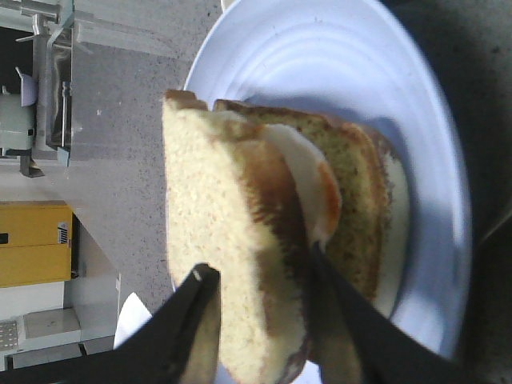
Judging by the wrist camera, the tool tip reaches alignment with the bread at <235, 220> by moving up.
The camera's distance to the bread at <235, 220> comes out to 12.9 cm.
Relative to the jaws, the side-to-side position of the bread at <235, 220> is 0.9 cm left.
